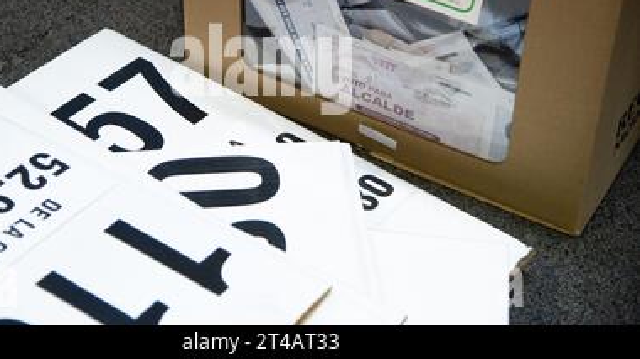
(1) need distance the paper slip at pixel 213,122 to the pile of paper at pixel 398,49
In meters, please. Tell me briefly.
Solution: Roughly 0.16 m in a straight line.
